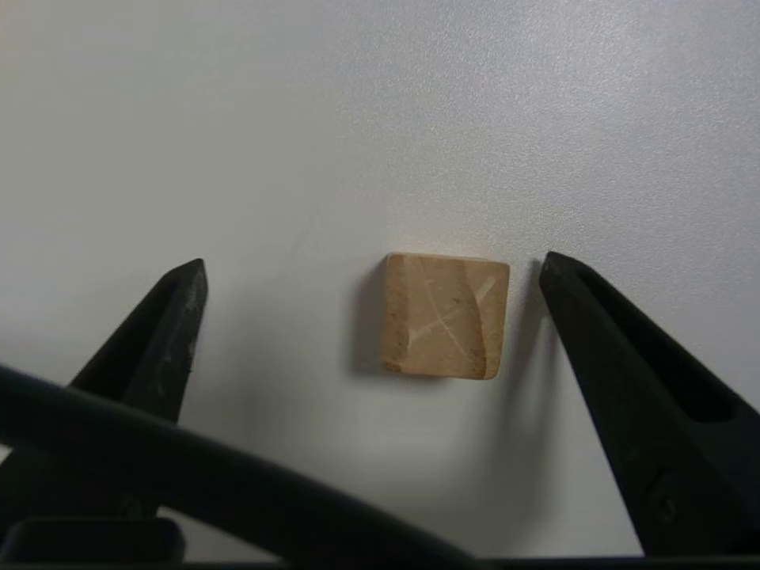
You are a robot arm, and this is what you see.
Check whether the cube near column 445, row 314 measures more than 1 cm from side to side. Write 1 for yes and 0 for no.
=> 1
